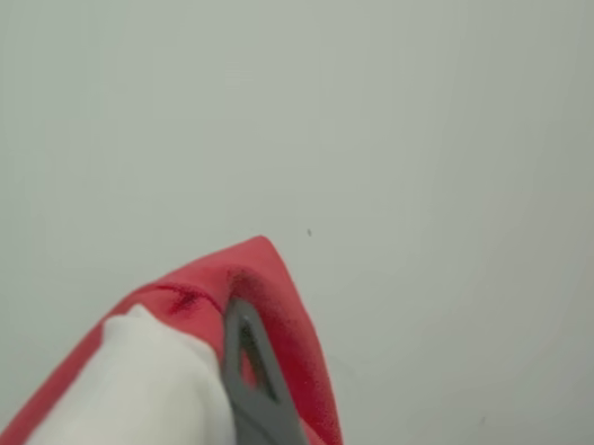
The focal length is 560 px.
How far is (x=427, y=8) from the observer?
59.2 centimetres

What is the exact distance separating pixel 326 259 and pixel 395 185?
0.358 feet

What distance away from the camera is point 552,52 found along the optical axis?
1.975ft

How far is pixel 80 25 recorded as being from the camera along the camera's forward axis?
0.58 metres

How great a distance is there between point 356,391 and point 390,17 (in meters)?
0.41

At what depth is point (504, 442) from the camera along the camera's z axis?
0.66 meters

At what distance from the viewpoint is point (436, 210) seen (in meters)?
0.62

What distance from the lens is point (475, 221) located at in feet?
2.04

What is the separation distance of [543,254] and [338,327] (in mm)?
233

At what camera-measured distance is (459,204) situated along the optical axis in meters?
0.62

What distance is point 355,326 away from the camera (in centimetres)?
63.2

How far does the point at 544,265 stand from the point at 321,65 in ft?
1.06

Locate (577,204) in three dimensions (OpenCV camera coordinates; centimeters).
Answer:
(29.4, -1.9, 62.4)

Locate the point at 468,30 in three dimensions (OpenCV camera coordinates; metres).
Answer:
(0.173, -0.197, 0.596)

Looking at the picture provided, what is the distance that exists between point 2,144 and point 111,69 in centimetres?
15.3

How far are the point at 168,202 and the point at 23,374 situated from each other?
0.28 meters

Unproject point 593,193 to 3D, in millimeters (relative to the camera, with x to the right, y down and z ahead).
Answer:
(309, -30, 623)

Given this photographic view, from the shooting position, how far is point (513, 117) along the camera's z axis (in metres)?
0.61
